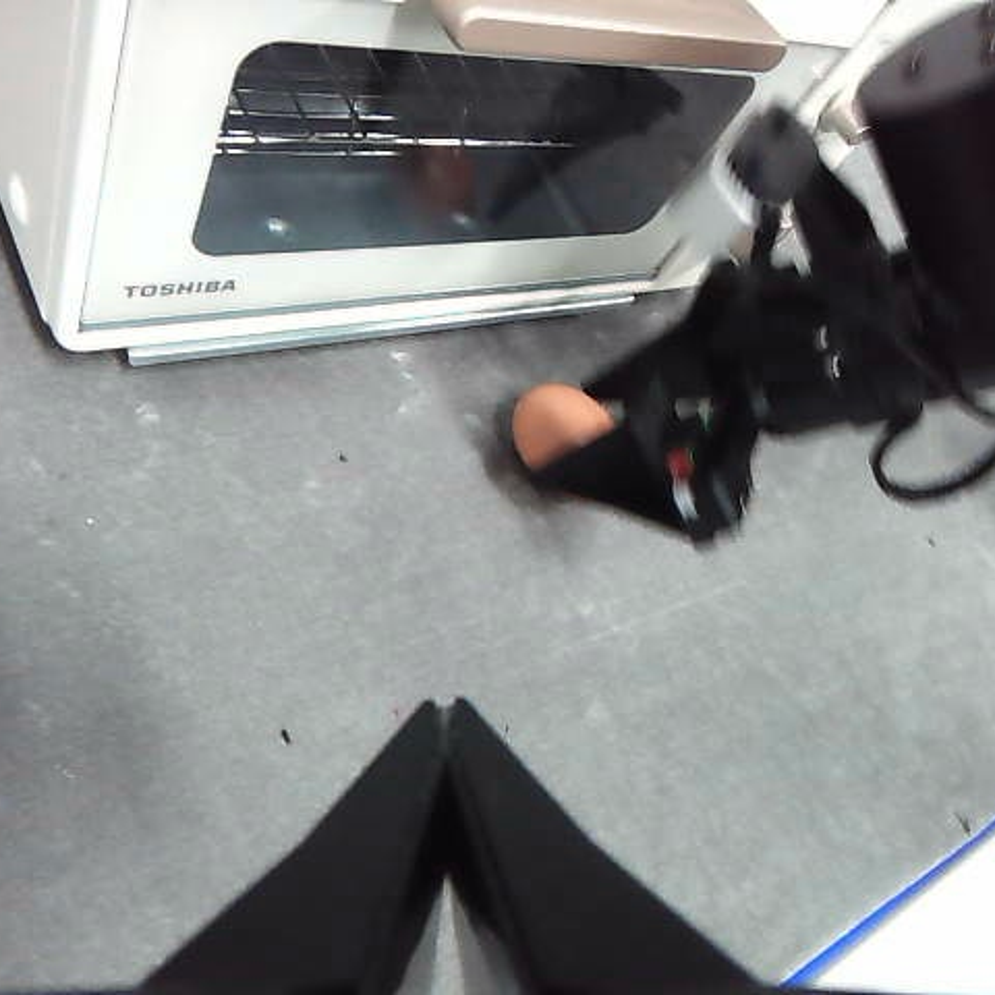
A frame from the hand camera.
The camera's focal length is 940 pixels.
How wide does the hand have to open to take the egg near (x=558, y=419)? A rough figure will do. around 4 cm
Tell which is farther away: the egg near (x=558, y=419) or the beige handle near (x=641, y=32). the egg
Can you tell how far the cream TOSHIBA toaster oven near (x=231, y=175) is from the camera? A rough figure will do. around 29 cm
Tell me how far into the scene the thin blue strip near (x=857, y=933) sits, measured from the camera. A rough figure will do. around 38 cm
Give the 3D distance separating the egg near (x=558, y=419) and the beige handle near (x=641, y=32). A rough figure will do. around 17 cm
